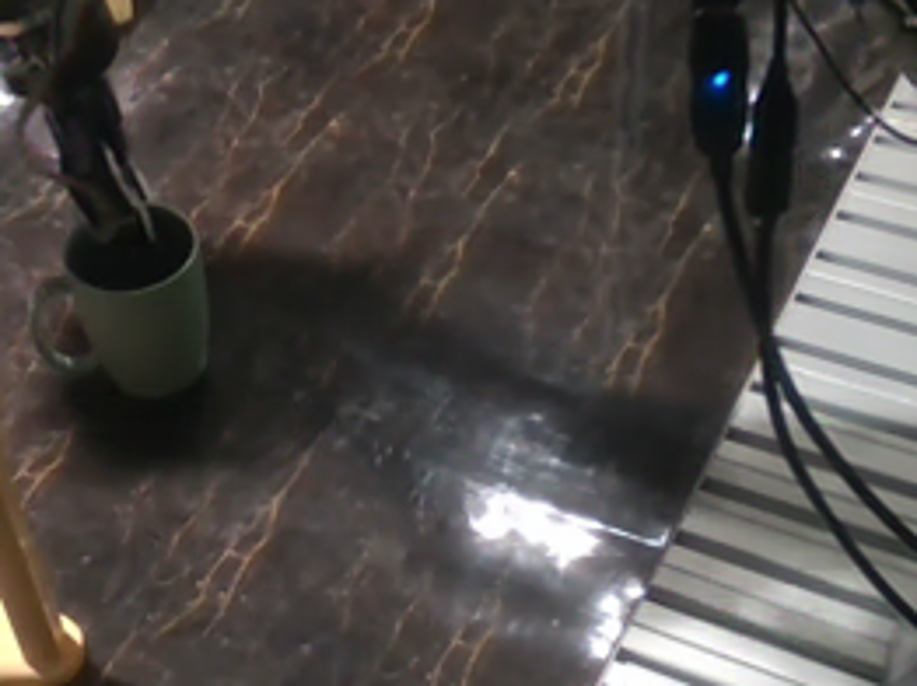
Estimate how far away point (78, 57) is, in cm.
85.3
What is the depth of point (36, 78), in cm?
85.5
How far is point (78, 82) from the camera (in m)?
0.86
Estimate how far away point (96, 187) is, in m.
0.88
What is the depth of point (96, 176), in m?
0.87
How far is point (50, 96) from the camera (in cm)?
86.3
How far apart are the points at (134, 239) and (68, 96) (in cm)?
11.3
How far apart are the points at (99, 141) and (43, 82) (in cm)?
5.3
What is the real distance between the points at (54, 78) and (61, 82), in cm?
0.4
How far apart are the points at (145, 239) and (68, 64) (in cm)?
13.9
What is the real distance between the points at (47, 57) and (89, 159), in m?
0.06
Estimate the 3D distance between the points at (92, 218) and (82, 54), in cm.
9.9
